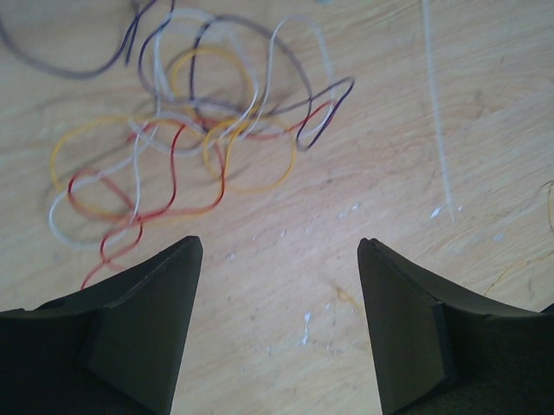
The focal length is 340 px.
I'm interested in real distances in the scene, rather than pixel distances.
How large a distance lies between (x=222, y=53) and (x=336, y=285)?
0.248m

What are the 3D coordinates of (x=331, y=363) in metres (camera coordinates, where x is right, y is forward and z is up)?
(0.063, 0.388, -0.177)

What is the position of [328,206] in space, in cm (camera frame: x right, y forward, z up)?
(5.1, 33.0, 0.3)

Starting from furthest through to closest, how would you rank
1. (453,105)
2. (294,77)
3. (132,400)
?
(453,105)
(294,77)
(132,400)

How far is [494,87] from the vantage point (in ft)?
1.179

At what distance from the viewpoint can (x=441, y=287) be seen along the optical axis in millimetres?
88

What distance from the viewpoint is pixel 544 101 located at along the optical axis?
38.9 cm

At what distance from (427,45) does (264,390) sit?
388mm

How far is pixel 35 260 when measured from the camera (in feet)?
0.840

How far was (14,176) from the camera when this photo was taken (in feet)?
0.779

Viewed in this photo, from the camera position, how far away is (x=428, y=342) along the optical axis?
7.8 centimetres

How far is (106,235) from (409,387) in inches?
9.81

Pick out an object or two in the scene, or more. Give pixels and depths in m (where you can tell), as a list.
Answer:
- wires [199,147]
- table [363,173]: 0.334 m

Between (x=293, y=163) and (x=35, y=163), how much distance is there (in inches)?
7.84

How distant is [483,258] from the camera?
42.8cm

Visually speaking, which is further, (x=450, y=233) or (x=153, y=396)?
(x=450, y=233)

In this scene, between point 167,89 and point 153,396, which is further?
point 167,89

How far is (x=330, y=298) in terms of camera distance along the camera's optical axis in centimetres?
36.2
